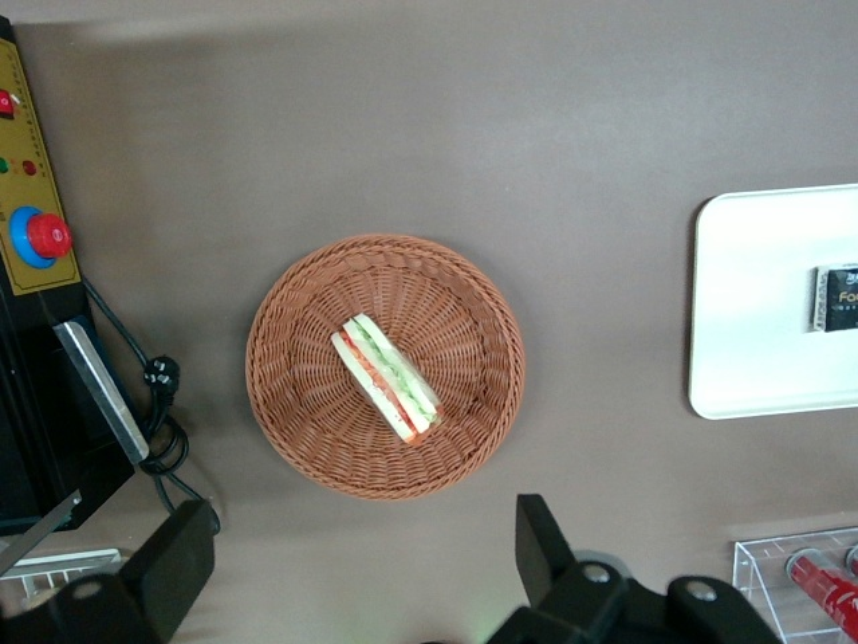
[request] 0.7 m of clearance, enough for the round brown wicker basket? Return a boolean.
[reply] True
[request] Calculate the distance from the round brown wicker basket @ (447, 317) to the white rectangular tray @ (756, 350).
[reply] 0.376 m
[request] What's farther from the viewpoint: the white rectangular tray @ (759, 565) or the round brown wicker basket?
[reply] The white rectangular tray
